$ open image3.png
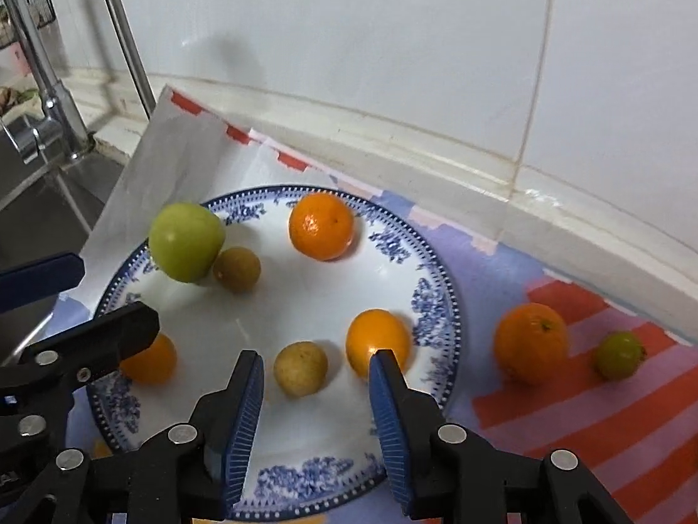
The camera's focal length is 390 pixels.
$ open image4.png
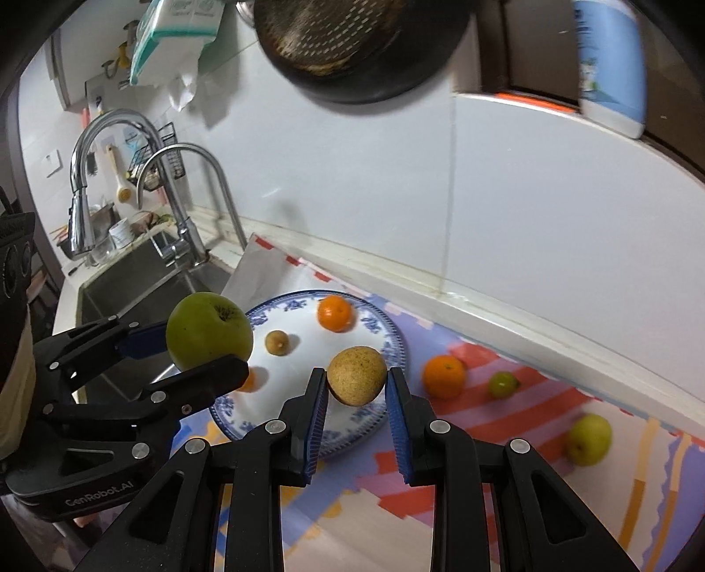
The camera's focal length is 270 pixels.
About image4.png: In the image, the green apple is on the left.
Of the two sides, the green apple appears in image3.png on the left.
